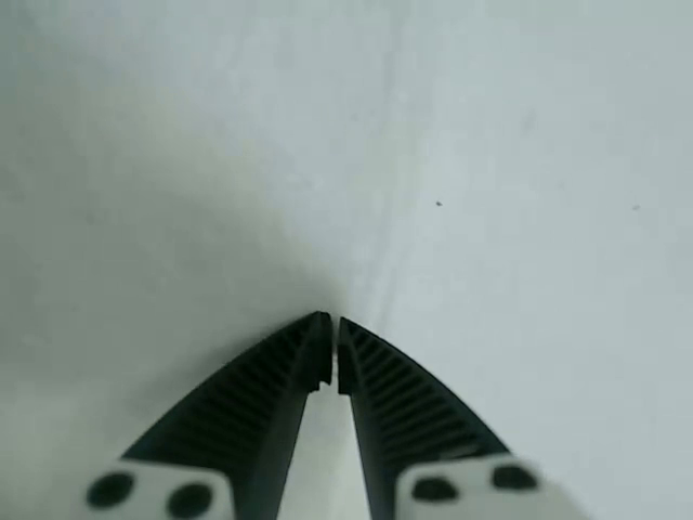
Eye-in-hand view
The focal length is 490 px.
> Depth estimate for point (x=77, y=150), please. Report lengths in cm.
Point (x=77, y=150) appears at a camera distance of 10.2 centimetres.
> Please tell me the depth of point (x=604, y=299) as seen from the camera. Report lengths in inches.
From the lens, point (x=604, y=299) is about 5.4 inches away.
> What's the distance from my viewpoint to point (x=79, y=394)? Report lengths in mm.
Looking through the camera, point (x=79, y=394) is about 112 millimetres away.
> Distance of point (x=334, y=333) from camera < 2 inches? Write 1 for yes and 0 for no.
0
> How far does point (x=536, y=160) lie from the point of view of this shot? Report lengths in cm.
From the lens, point (x=536, y=160) is about 12.4 centimetres away.
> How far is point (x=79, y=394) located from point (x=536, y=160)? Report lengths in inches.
Point (x=79, y=394) and point (x=536, y=160) sit about 4.8 inches from each other.
